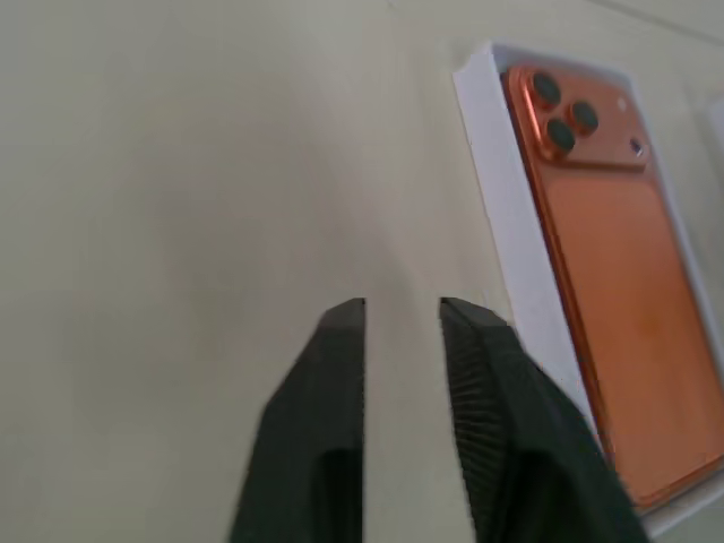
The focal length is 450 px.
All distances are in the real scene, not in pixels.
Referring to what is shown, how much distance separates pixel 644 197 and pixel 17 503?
224mm

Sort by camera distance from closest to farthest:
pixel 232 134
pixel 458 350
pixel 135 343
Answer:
1. pixel 458 350
2. pixel 135 343
3. pixel 232 134

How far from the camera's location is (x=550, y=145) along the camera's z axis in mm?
159

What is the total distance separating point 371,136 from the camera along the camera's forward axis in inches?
6.12

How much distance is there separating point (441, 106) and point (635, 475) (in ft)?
0.478

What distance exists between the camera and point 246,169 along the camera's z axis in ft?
0.430

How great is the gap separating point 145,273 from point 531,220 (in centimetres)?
12.1

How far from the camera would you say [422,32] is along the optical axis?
181mm

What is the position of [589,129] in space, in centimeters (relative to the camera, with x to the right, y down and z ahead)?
(8.8, -5.6, 17.1)

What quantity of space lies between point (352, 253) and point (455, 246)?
42mm

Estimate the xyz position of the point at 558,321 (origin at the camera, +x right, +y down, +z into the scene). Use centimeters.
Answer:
(6.4, 1.6, 14.6)

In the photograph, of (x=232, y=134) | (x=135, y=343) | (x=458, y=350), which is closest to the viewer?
(x=458, y=350)

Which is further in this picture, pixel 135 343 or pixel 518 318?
pixel 518 318

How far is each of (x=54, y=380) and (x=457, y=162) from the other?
0.472 feet

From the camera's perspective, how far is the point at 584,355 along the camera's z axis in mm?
143

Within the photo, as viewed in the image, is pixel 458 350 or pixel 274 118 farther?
pixel 274 118

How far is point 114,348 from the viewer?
102 mm

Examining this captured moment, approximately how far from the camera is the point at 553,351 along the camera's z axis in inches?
5.84

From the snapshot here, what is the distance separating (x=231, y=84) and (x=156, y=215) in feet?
0.166

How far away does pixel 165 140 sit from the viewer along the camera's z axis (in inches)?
4.84

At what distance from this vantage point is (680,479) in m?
0.151

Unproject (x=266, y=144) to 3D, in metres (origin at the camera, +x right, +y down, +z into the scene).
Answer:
(-0.030, -0.040, 0.137)

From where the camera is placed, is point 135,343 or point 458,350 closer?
point 458,350
